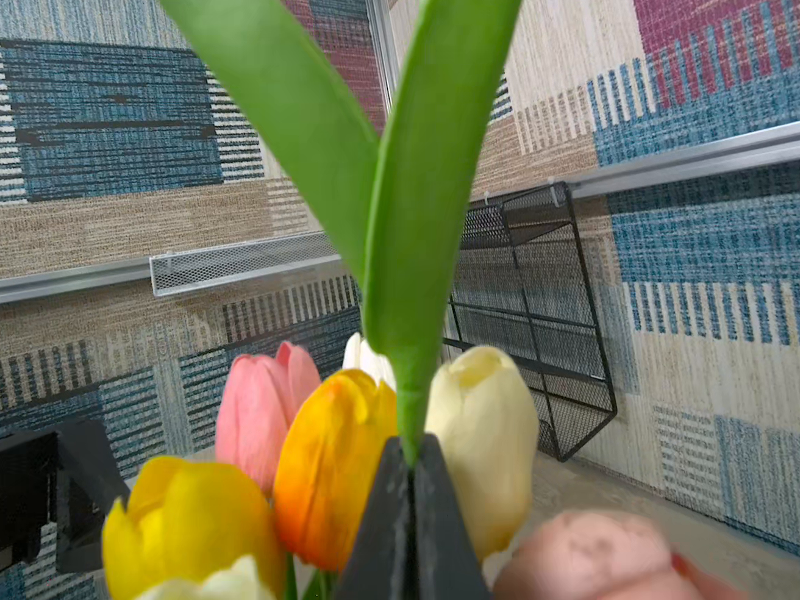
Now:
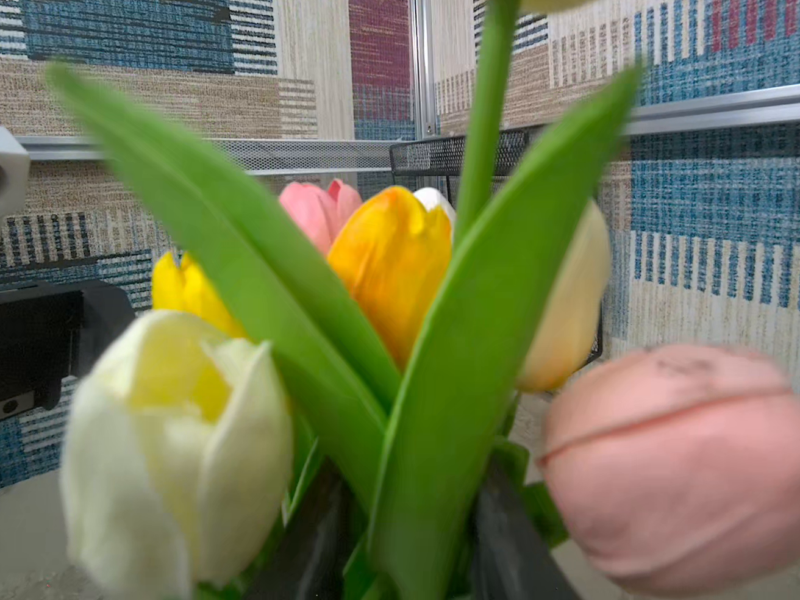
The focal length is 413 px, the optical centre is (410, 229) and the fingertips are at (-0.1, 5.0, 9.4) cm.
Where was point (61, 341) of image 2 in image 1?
[38, 488]
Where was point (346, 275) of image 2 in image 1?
[300, 475]
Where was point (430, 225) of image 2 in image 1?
[374, 409]
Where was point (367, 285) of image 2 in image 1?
[323, 480]
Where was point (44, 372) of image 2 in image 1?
[21, 524]
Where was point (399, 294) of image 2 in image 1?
[353, 481]
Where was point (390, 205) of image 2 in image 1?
[335, 398]
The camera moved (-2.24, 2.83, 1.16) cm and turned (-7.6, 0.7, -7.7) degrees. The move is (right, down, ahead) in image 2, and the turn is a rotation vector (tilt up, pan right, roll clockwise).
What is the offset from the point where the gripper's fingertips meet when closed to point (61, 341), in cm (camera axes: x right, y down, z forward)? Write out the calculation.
Match in image 1: (38, 488)
Lens distortion: small, but non-square pixels can throw off triangulation
Depth ≈ 21.3 cm
Right of the camera ≈ -18.0 cm
Down from the camera ≈ 5.4 cm
Offset = (right, down, depth) - fingertips = (-18.0, 5.4, 21.3) - (-0.1, 5.0, 9.4) = (-17.9, 0.4, 11.9) cm
Would closing now pinch that exact spot? no
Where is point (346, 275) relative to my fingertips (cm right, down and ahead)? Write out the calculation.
Match in image 1: (300, 475)
Lens distortion: small, but non-square pixels can throw off triangulation
Depth ≈ 9.4 cm
Right of the camera = (x - centre x) · depth / focal length = (346 - 410) · 9.4 / 413 = -1.5 cm
Down from the camera = (y - centre y) · depth / focal length = (275 - 229) · 9.4 / 413 = 1.0 cm
Offset = (right, down, depth) - fingertips = (-1.5, 1.0, 9.4) - (-0.1, 5.0, 9.4) = (-1.4, -4.0, 0.0) cm
Would closing now pinch that exact spot? no
